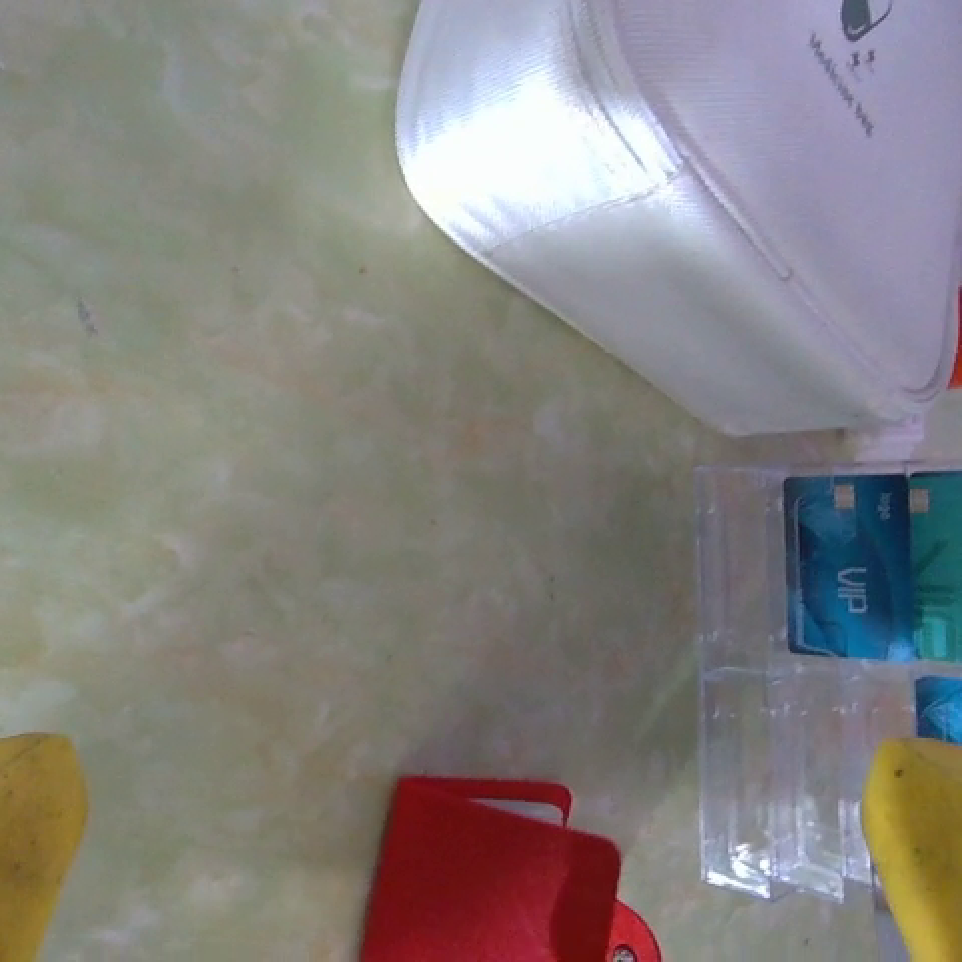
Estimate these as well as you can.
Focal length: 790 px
If every pixel's x is replaced by the image width minus x, which side of the red wallet does the card seen at 846,520 land on, left or right?
Left.
Which of the red wallet or the card seen at 846,520 could a straight wire from the camera reach using the shorter length?
The red wallet.
If the photo were cut along a vertical line running between the red wallet and the card seen at 846,520, which piece would hold the red wallet, the left or right one?
Left.
